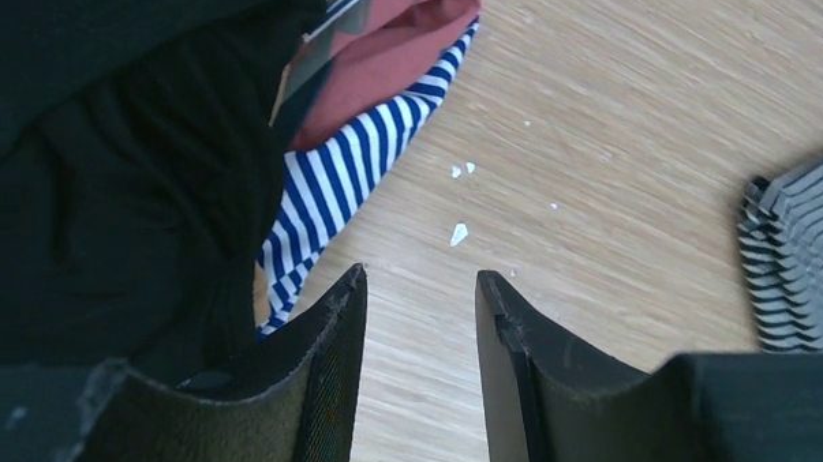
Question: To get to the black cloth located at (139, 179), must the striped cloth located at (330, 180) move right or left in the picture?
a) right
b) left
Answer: b) left

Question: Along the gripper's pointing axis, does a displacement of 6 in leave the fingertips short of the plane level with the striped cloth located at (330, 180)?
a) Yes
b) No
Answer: b) No

